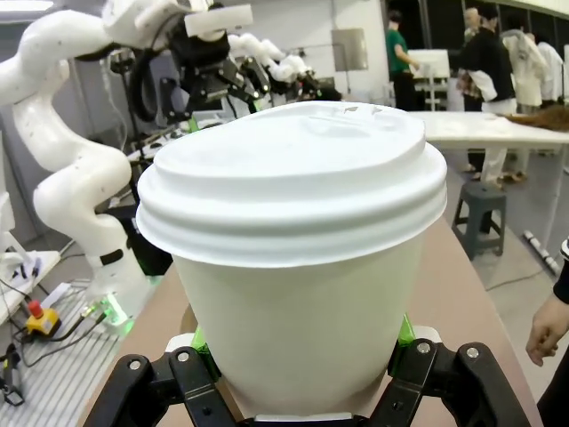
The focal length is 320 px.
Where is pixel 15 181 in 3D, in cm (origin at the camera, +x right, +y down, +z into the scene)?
(-313.7, -45.9, 280.4)

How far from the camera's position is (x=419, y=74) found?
4128mm

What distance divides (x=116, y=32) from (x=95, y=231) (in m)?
0.424

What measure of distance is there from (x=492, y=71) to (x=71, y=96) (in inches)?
183.44

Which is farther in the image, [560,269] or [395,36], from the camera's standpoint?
[395,36]

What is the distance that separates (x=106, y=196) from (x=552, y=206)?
2453 millimetres

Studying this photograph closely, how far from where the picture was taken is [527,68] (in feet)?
7.044

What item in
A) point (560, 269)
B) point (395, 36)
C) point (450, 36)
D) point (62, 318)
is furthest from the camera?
point (450, 36)

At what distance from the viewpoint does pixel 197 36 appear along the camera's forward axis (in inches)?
13.57

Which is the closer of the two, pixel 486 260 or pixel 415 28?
pixel 486 260

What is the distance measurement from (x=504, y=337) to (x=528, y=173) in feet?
12.461

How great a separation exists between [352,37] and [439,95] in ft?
7.105

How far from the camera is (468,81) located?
2.498 meters

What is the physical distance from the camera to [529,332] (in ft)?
4.153

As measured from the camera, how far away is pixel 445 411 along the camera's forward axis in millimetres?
292

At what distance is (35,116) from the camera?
536 millimetres

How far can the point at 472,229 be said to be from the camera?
6.035 feet

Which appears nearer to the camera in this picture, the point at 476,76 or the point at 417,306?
the point at 417,306

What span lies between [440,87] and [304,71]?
3.489 metres

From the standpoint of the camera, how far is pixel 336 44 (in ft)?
18.100

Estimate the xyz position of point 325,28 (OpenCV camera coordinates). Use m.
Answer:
(0.780, -3.667, 5.391)

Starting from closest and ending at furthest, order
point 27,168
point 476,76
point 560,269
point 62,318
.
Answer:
point 62,318, point 560,269, point 476,76, point 27,168

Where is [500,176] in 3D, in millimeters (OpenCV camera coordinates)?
(2381, -484, 2991)
